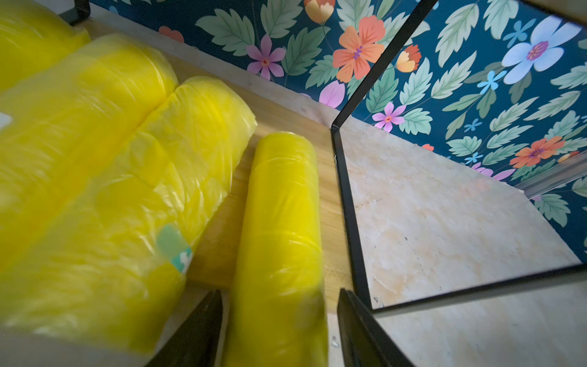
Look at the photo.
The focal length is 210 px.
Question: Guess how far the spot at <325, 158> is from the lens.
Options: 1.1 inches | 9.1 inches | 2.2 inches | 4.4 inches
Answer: 9.1 inches

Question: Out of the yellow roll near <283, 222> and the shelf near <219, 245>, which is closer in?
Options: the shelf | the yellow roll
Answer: the yellow roll

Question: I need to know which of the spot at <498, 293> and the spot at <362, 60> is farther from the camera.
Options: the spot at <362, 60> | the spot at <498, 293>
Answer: the spot at <362, 60>

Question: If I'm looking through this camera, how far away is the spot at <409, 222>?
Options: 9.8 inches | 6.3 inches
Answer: 9.8 inches

